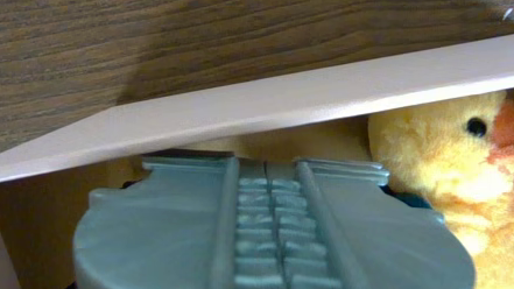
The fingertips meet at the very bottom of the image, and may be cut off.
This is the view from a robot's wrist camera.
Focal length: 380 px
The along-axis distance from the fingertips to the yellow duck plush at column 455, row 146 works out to 36 mm.
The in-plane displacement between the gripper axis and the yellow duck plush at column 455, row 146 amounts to 64 mm right and 18 mm up.
